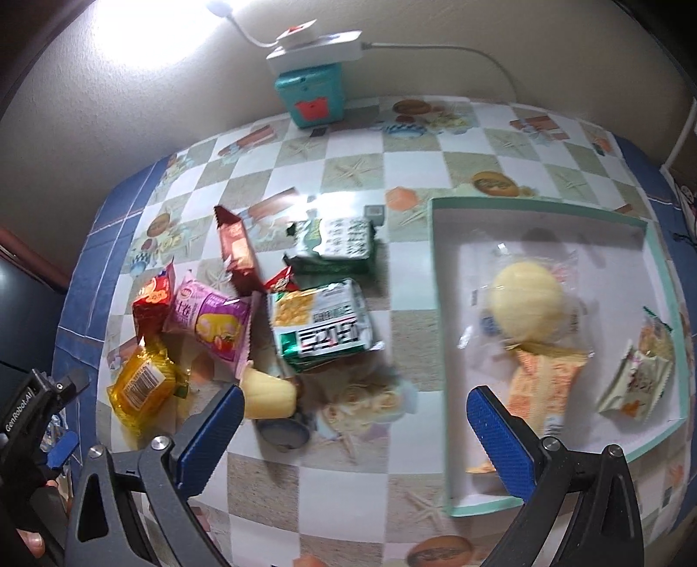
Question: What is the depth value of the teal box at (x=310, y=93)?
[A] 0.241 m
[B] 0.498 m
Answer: A

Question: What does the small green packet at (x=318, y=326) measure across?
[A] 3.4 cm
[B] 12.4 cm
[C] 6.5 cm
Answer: C

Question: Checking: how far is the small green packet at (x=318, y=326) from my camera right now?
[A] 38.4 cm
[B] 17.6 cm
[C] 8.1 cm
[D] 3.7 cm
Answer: B

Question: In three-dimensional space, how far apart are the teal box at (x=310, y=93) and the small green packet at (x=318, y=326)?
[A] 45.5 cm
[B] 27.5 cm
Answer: B

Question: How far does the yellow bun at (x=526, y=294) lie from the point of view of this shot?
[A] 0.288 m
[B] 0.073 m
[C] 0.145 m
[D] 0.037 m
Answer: C

